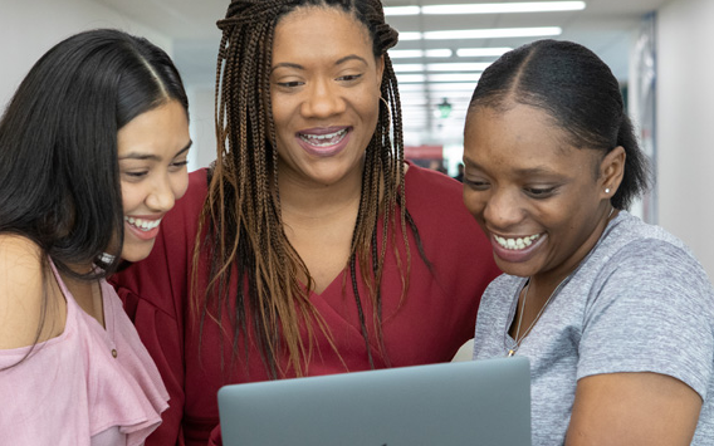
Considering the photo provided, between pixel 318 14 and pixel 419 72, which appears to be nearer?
pixel 318 14

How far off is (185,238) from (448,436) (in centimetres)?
83

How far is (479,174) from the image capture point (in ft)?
4.56

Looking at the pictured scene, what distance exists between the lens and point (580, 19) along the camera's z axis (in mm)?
9511

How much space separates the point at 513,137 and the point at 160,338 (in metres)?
0.79

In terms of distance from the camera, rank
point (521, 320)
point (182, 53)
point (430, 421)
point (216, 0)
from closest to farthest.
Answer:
point (430, 421) < point (521, 320) < point (216, 0) < point (182, 53)

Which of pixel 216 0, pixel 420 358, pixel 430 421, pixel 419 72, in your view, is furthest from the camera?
pixel 419 72

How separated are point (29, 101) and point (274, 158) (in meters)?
0.60

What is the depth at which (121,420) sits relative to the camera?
4.52 feet

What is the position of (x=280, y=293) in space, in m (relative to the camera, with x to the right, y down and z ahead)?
(-0.14, 0.13, 1.77)

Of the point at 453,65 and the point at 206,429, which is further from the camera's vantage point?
the point at 453,65

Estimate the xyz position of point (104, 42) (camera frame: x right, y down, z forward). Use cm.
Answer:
(-36, -26, 138)

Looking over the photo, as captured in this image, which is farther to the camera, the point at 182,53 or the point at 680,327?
the point at 182,53

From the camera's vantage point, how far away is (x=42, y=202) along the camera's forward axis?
1.28 meters

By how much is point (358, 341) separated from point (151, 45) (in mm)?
651

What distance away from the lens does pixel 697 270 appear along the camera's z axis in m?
1.22

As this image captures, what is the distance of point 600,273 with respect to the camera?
1.28m

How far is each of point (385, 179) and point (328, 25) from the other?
344 mm

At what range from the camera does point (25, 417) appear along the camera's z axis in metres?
1.21

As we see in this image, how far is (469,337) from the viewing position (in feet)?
6.28

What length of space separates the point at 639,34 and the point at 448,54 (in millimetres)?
2558

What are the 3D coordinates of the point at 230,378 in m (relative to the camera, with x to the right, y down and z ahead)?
(-0.23, 0.28, 1.76)

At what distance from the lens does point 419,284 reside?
6.01ft
